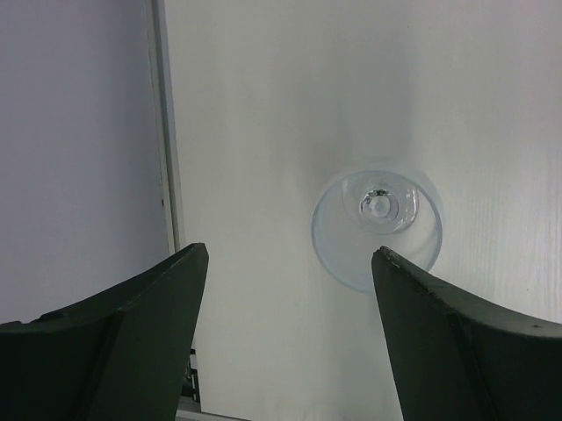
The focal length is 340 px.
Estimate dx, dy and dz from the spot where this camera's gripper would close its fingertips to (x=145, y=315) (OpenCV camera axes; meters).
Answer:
(-0.037, 0.008, -0.061)

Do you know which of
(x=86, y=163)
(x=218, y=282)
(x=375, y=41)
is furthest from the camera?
(x=218, y=282)

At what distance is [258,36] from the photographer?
1.196ft

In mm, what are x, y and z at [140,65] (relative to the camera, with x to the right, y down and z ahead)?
(-181, -181, 423)

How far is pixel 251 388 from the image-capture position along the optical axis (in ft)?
1.408

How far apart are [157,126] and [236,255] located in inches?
7.59

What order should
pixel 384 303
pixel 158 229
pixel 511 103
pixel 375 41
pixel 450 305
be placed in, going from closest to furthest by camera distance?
pixel 450 305 < pixel 384 303 < pixel 511 103 < pixel 375 41 < pixel 158 229

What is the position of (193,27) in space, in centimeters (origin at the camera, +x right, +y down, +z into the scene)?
(-10.4, -20.8, 38.5)

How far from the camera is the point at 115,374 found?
0.074 m

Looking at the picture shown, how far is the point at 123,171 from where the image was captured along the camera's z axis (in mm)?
405

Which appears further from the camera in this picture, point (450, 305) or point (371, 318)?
point (371, 318)

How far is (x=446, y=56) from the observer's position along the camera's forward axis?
316 mm

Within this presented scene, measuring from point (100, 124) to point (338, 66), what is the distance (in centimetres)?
26.5

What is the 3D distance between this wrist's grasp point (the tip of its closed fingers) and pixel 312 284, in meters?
0.247

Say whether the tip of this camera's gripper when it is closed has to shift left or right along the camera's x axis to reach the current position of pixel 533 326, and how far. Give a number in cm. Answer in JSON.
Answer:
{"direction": "right", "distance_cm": 4.8}

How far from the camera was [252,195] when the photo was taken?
392 mm

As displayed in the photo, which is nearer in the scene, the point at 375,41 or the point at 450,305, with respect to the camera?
the point at 450,305

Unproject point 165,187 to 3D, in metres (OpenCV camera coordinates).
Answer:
(-0.154, -0.030, 0.439)

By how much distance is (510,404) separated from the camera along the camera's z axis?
6.0 cm

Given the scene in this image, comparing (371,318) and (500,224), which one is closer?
(500,224)

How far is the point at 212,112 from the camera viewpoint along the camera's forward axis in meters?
0.393

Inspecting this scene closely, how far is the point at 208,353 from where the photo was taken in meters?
0.440

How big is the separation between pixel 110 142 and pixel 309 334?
317 millimetres

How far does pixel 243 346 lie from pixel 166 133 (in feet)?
0.927

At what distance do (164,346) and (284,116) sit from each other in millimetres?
304

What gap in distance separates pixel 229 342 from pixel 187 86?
315 millimetres

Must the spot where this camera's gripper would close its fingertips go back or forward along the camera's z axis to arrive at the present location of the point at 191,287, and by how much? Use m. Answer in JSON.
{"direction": "back", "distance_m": 0.020}
